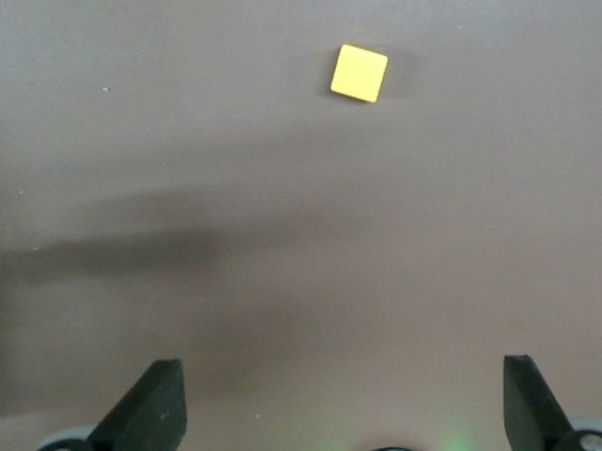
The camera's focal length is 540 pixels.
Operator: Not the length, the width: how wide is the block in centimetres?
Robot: 5.0cm.
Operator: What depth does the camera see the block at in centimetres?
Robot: 58.6cm.
